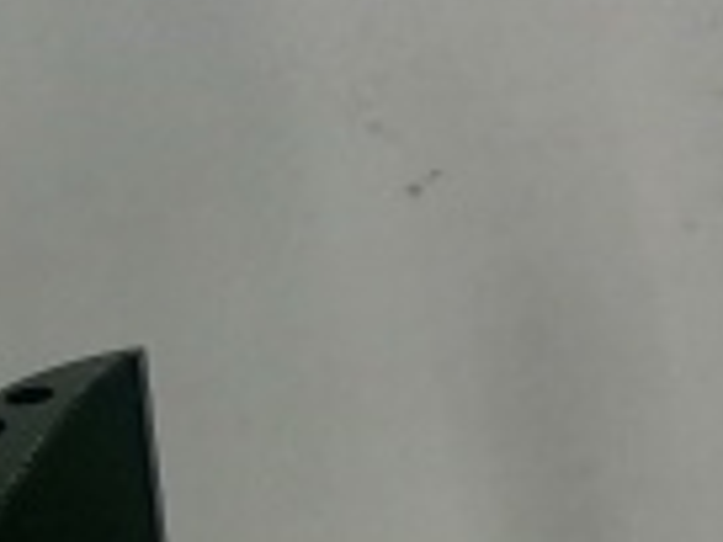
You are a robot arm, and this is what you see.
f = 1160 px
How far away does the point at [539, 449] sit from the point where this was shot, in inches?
8.6
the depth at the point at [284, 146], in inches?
9.2
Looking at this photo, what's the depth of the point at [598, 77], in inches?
8.9
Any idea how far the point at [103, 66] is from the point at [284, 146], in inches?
1.6
